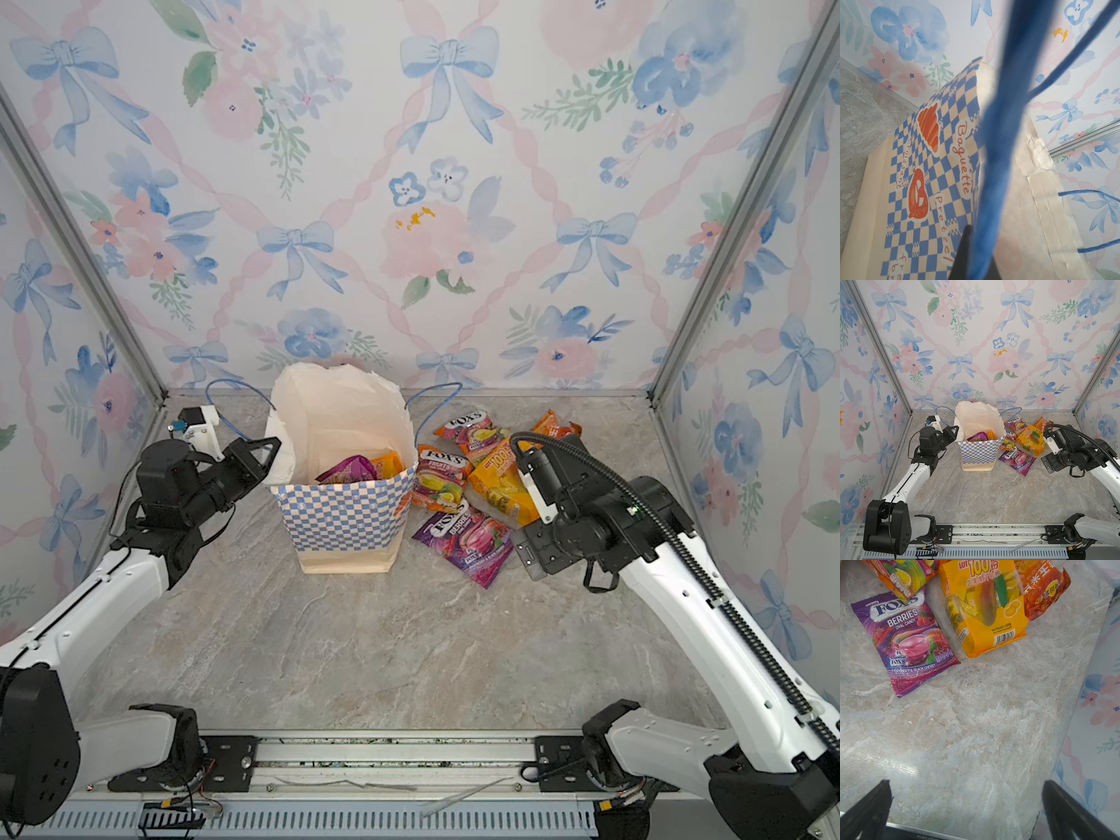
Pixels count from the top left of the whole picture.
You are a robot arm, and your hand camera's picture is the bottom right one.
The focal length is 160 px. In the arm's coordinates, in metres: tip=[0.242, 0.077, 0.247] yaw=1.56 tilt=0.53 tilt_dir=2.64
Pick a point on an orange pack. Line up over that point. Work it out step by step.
Orange pack: at (899, 581)
Going straight down, the gripper lands at: (932, 726)
Error right in the image ≈ -0.059 m
Error up in the image ≈ 0.241 m
Image right, in the arm's axes = (cos(yaw), sin(yaw)) = (cos(1.56), sin(1.56)) = (0.011, 1.000)
Image up, in the arm's axes = (-sin(yaw), cos(yaw)) = (-1.000, 0.011)
Move = error right × image right + error up × image up = -0.059 × (0.011, 1.000) + 0.241 × (-1.000, 0.011) = (-0.242, -0.056) m
Goal = tip + move = (0.242, 0.077) + (-0.242, -0.056) = (0.000, 0.021) m
Distance to move = √((-0.242)² + (-0.056)²) = 0.248 m
Lined up before the move (within 0.02 m)? 0.248 ≥ 0.02, so no
